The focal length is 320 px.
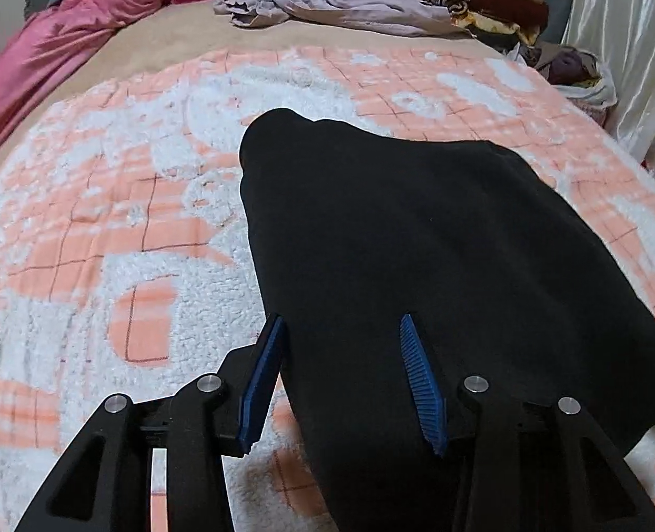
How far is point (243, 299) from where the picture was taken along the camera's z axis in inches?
7.22

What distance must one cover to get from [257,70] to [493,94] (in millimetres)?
335

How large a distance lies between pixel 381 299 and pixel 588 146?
1.391ft

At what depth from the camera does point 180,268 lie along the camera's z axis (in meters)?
0.191

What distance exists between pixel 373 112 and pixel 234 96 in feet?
0.526

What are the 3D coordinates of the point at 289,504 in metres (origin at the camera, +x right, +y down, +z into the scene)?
(-0.019, 0.111, 0.120)

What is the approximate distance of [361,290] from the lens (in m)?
0.151

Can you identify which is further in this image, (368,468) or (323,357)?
(323,357)

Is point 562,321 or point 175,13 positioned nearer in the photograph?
point 562,321

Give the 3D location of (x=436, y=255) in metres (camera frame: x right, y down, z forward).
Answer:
(0.059, -0.005, 0.169)

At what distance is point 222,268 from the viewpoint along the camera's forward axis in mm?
194

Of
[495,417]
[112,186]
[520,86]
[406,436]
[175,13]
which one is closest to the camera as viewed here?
[495,417]

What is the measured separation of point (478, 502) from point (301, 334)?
0.102 meters

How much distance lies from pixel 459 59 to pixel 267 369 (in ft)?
2.009

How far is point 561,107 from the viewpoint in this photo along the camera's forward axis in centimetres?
39.3

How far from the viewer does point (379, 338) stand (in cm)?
13.6

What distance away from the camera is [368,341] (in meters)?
0.134

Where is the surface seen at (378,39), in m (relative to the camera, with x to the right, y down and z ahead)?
(0.097, -0.446, 0.520)

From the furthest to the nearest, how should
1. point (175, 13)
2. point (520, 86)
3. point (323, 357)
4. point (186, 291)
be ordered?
point (175, 13)
point (520, 86)
point (186, 291)
point (323, 357)

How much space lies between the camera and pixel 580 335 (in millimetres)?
138

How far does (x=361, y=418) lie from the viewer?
0.373 ft

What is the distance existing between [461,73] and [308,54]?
247 mm

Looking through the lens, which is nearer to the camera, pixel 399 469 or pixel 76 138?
pixel 399 469
